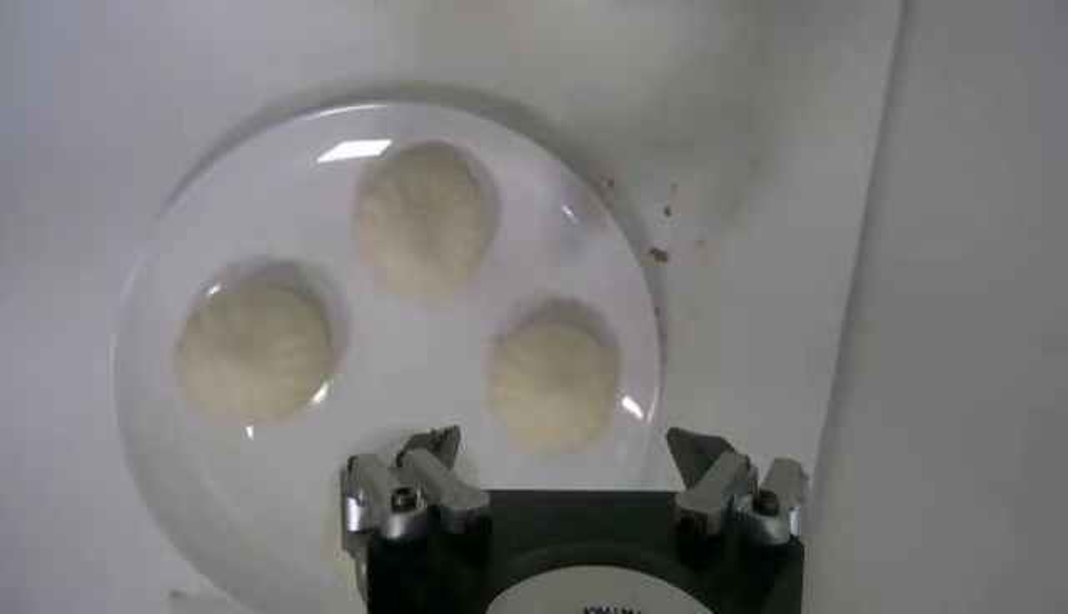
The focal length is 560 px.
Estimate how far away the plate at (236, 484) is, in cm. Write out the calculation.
Actual span ≈ 31.8 cm
Edge pixels: (125, 450), (624, 232)
Span in the image = sqrt((624 - 125)^2 + (450 - 232)^2) = 545 px
Distance from the camera = focal length * actual span / span in the image = 560 * 31.8 / 545 = 32.7 cm
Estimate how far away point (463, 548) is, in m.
0.14
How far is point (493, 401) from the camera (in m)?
0.35
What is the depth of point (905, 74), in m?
0.39
